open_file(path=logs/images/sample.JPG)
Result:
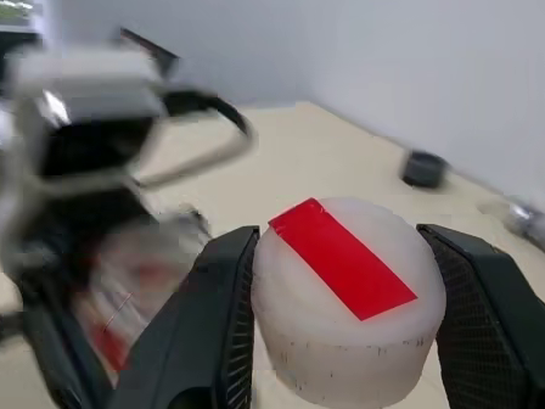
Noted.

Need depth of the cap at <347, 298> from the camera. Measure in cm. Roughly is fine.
8 cm

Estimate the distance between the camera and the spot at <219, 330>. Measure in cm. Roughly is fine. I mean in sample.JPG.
7 cm

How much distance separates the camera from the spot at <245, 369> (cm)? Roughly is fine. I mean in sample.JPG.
7 cm

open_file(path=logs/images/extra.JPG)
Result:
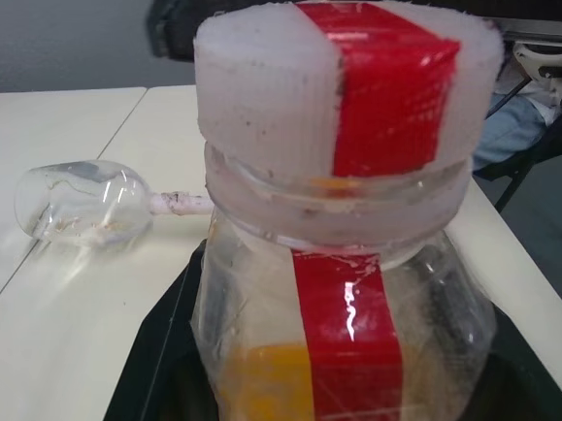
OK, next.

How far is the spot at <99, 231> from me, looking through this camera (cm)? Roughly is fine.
28 cm

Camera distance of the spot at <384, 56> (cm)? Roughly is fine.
6 cm

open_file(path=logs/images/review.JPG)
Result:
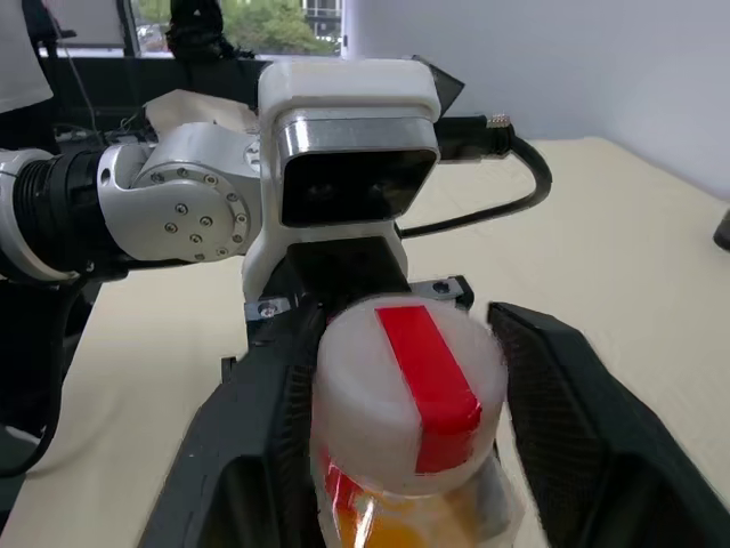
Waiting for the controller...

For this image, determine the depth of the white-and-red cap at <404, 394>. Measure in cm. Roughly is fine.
8 cm

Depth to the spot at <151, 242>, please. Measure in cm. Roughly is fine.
20 cm

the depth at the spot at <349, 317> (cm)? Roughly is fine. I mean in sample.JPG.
8 cm

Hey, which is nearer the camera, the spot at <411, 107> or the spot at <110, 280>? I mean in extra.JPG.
The spot at <411, 107>

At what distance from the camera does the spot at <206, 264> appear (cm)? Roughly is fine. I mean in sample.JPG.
8 cm

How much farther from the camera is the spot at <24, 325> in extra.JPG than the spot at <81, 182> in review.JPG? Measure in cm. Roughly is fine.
5 cm

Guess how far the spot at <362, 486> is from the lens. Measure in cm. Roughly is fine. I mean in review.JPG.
9 cm

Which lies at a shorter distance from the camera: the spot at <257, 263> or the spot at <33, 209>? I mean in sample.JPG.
The spot at <257, 263>

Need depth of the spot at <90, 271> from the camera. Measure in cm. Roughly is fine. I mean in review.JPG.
22 cm

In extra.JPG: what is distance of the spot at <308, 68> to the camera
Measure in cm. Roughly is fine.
6 cm

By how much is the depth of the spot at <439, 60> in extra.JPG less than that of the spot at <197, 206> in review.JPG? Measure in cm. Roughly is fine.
13 cm

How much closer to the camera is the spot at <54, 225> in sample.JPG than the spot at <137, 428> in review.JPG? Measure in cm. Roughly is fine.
9 cm

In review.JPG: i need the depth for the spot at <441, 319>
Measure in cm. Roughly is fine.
10 cm

